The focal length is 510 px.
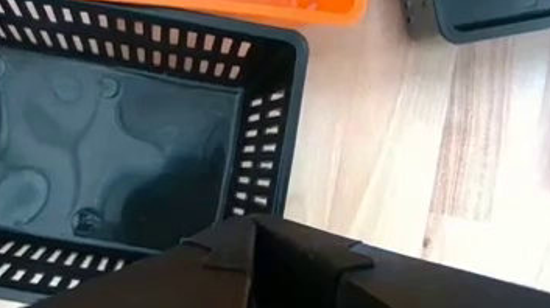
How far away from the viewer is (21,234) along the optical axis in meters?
0.218

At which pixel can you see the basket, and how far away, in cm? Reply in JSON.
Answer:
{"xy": [72, 129], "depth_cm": 22.5}

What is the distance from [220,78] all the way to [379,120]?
0.080 meters

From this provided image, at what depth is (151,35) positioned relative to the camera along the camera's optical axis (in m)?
0.196

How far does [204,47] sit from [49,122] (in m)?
0.084

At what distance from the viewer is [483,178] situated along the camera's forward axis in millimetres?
262

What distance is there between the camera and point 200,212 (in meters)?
0.235

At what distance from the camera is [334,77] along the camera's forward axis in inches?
9.86

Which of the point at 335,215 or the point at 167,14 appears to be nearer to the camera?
the point at 167,14

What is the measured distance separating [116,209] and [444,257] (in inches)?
6.31

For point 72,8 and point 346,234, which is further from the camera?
point 346,234

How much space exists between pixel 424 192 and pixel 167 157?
0.125m

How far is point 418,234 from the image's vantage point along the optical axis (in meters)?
0.255

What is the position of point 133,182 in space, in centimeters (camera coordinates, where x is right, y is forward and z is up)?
(-6.7, 23.0, -1.4)

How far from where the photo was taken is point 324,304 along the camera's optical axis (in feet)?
0.205

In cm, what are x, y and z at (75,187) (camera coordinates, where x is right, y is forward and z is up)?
(-9.3, 22.5, -1.6)

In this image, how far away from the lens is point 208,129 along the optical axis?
23.8 centimetres
